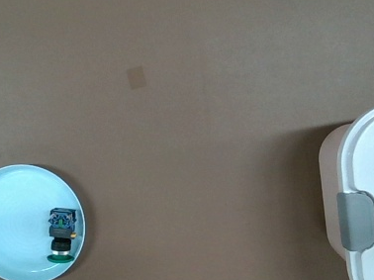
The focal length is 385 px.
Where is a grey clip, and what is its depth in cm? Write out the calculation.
Position in the image: (357, 220)
Edge pixels: (355, 192), (361, 252)
Apparent span = sqrt((361 - 355)^2 + (252 - 192)^2) = 60 px
Real span: about 6.6 cm
Depth = focal length * real span / apparent span = 385 * 6.6 / 60 = 42.4 cm
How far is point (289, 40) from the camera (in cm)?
53.6
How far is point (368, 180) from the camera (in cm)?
40.2
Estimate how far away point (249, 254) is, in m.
0.581
